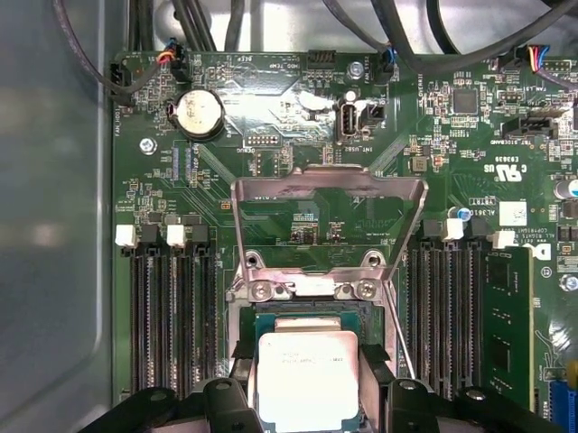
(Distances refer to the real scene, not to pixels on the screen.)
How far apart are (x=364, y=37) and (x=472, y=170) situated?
0.084 metres

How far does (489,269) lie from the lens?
0.514 feet

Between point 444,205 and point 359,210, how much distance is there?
0.040 metres

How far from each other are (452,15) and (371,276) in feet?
0.464

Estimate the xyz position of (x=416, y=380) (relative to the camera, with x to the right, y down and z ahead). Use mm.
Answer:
(39, 49, 108)

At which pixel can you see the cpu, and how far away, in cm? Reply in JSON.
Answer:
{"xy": [306, 371], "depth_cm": 13.8}

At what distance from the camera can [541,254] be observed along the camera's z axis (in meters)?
0.168

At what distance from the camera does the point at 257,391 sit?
13.8cm

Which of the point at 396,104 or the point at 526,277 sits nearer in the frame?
the point at 526,277

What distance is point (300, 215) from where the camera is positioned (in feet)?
0.541

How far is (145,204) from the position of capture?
0.534ft

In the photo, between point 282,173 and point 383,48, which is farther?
point 282,173

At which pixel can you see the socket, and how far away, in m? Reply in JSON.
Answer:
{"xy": [241, 311], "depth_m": 0.162}

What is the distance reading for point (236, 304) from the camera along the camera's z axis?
0.531 ft

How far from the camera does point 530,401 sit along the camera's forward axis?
0.435 ft

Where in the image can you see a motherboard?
[271,195]

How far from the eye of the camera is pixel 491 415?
0.092m

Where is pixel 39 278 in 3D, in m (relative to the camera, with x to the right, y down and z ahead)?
(-0.083, 0.019, 0.117)

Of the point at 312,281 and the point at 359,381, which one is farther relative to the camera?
the point at 312,281

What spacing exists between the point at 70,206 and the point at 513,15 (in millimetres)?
229
